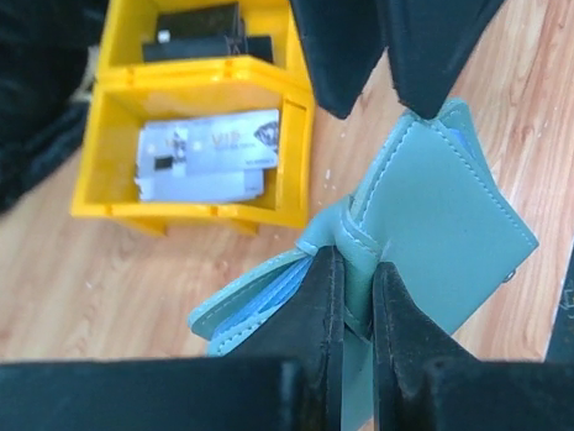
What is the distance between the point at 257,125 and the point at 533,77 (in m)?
0.241

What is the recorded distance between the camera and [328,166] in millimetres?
468

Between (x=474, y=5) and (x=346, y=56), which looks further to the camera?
(x=346, y=56)

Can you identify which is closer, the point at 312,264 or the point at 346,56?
the point at 312,264

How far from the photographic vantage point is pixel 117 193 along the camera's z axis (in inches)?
18.87

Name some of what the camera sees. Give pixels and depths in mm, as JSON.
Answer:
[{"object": "card holder", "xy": [440, 199], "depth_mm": 146}]

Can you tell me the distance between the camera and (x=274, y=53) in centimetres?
51.0

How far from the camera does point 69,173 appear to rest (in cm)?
55.8

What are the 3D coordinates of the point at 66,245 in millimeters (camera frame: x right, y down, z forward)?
(-205, 28, 537)

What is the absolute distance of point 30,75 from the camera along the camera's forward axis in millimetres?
507

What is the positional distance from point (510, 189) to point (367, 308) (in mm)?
324

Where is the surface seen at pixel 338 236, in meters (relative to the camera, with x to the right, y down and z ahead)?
(0.014, 0.005, 0.137)

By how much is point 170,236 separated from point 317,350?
43.0 centimetres

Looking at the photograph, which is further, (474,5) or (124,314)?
(124,314)

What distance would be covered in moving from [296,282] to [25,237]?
0.480 metres

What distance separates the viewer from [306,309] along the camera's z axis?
0.348 ft

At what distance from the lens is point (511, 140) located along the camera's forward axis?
1.377 ft

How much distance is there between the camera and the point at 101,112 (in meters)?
0.468
